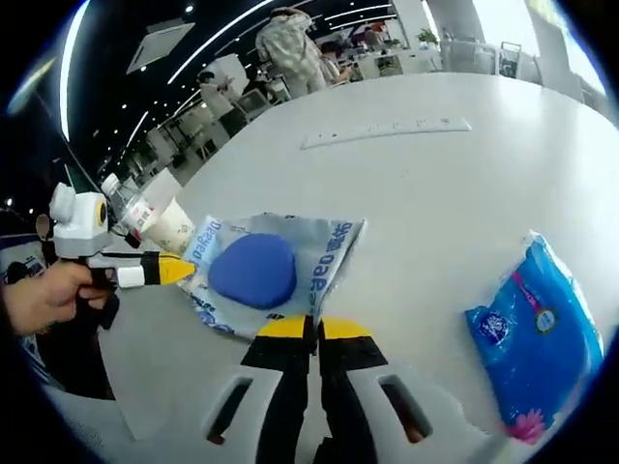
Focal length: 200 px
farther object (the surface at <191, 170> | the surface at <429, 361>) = surface at <191, 170>
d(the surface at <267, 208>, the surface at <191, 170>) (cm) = 470
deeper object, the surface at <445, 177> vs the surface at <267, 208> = surface at <267, 208>
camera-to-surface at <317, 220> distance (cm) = 18
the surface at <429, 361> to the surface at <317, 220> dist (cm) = 14
